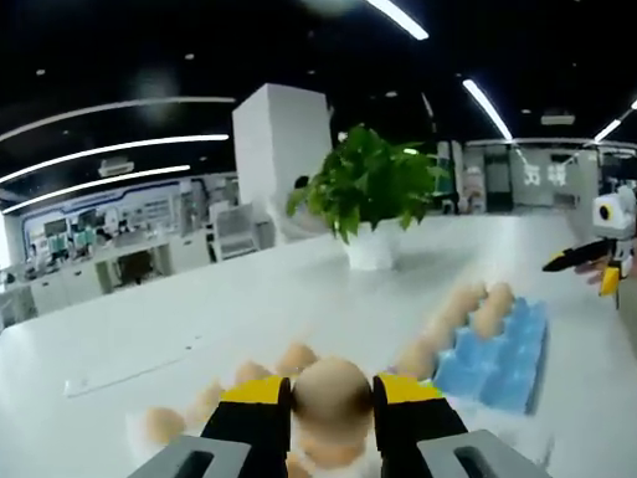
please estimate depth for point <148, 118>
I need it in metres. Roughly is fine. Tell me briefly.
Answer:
About 3.1 m from the camera.
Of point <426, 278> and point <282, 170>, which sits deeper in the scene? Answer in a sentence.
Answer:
The farther one is point <282, 170>.
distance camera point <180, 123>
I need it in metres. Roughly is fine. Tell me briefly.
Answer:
Around 3.7 m.
